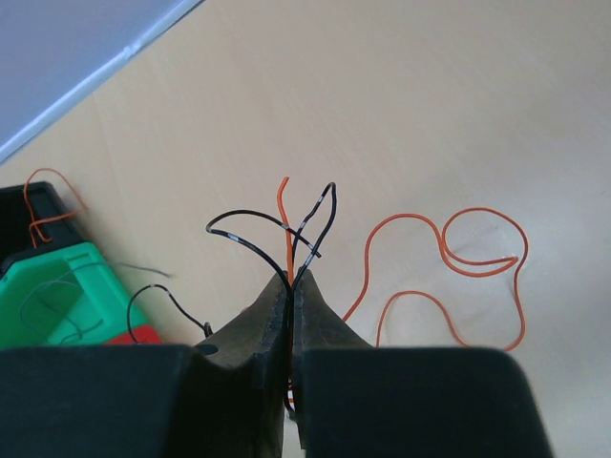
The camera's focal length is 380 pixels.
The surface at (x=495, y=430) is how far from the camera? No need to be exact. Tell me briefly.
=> 29 mm or so.
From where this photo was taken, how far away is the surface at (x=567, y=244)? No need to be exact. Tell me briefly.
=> Around 255 mm.
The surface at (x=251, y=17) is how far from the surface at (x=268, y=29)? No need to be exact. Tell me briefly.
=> Best guess: 33 mm.
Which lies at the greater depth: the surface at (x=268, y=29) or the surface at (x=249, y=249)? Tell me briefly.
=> The surface at (x=268, y=29) is more distant.
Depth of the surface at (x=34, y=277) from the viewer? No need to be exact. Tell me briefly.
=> It's about 348 mm away.
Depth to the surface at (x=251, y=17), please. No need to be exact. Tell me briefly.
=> It's 426 mm away.
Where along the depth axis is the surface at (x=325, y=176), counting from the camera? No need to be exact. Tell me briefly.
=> Somewhere near 337 mm.
